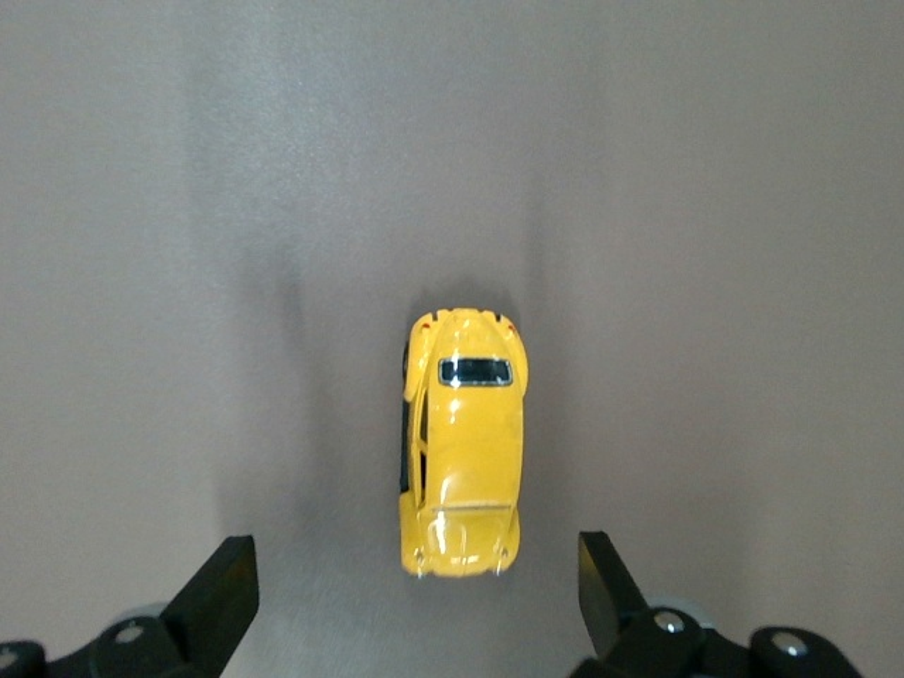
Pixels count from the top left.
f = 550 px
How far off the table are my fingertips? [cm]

The tips are 6.6 cm up.

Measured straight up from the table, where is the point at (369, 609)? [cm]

It's 0.0 cm up.

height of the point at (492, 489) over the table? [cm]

Its height is 3.2 cm.

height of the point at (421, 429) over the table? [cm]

Its height is 2.5 cm.

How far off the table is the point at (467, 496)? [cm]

Its height is 3.2 cm.

